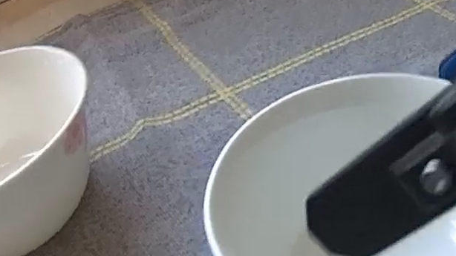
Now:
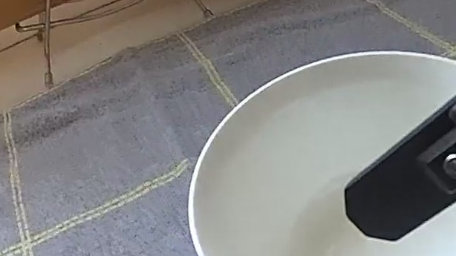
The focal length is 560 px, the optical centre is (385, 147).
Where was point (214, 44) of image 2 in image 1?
[170, 6]
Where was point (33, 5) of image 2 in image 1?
out of view
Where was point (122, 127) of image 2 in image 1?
hidden
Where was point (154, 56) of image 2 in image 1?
[106, 22]
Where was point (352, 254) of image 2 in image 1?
hidden
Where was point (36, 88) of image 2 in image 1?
out of view
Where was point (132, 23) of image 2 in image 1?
out of view
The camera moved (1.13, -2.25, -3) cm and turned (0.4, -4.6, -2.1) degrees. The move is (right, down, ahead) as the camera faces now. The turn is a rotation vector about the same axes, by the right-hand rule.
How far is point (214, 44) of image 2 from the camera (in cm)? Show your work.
Same point in image 1: (170, 6)
Lens distortion: too large to triangulate
Estimated depth ≈ 40.3 cm
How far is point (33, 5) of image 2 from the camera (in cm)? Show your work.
Same point in image 1: out of view, so can't triangulate
Estimated depth ≈ 35.3 cm
